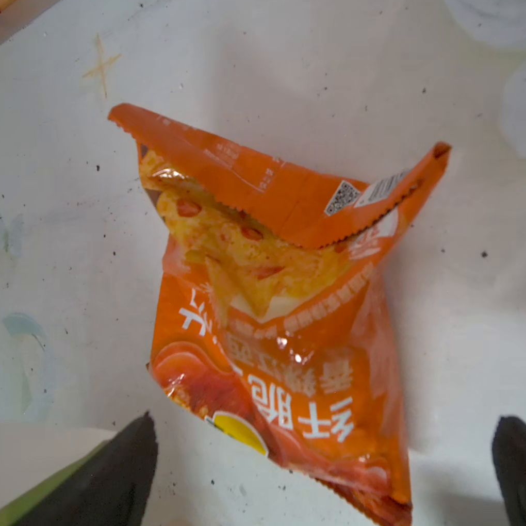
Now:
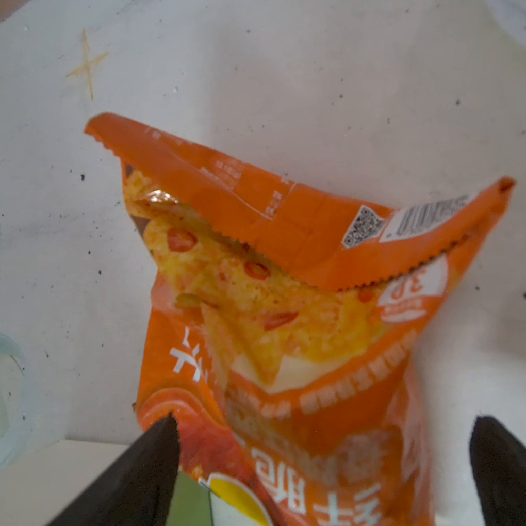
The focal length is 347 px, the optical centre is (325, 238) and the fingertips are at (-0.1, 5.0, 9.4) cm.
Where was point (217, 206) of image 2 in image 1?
[219, 180]
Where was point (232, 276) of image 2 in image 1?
[231, 237]
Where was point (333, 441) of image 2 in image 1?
[310, 355]
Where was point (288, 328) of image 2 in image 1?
[276, 276]
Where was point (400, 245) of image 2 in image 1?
[369, 207]
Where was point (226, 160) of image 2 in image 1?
[226, 143]
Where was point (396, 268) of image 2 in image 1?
[363, 223]
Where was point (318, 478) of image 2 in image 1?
[300, 390]
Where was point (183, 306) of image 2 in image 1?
[190, 263]
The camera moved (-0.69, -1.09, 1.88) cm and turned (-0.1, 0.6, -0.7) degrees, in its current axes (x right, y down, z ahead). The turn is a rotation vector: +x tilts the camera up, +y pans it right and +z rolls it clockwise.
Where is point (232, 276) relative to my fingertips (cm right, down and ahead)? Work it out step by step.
Same point in image 1: (231, 237)
Lens distortion: small
Without the rotation = (231, 237) rotated by (0.1, -0.6, 0.7) degrees = (227, 235)
Disparity in y = 235 - 276 = -41 px
Pixels from centre = 235 - 238 = -3 px
Depth = (focal length * move down - pixels from centre * move ahead) / disparity = (347 * (-1.09) - (-3) * 1.88) / (-41) = (-378.23 - (-5.64)) / (-41) = -372.59 / (-41) = 9.1 cm
Right of the camera = (x - centre x) * depth / focal length = (232 - 325) * 9.1 / 347 = -2.4 cm
Down from the camera = (y - centre y) * depth / focal length = (276 - 238) * 9.1 / 347 = 1.0 cm
Offset = (right, down, depth) - fingertips = (-2.4, 1.0, 9.1) - (-0.1, 5.0, 9.4) = (-2.3, -4.0, -0.3) cm
Between the fingers? no
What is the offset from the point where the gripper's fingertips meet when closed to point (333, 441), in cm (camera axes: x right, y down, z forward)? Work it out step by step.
Same point in image 1: (310, 355)
Lens distortion: small
Without the rotation = (310, 355) rotated by (0.1, -0.6, 0.7) degrees = (305, 354)
Disparity in y = 354 - 441 = -87 px
Pixels from centre = 354 - 238 = 116 px
Depth = (focal length * move down - pixels from centre * move ahead) / disparity = (347 * (-1.09) - 116 * 1.88) / (-87) = (-378.23 - 218.08) / (-87) = -596.31 / (-87) = 6.9 cm
Right of the camera ≈ 0.2 cm
Down from the camera ≈ 3.7 cm
Offset = (right, down, depth) - fingertips = (0.2, 3.7, 6.9) - (-0.1, 5.0, 9.4) = (0.3, -1.3, -2.5) cm
Between the fingers? no
